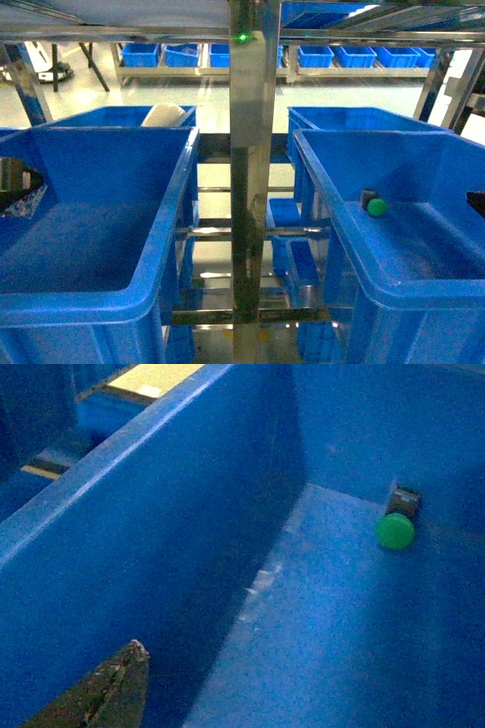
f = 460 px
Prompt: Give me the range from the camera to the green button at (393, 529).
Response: 0.438 meters from the camera.

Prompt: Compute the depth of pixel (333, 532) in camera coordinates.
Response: I'd estimate 0.471 meters.

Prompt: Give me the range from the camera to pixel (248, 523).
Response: 0.467 meters.

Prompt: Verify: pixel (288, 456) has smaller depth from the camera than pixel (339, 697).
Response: Nope

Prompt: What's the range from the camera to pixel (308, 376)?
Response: The camera is 0.454 meters from pixel (308, 376).

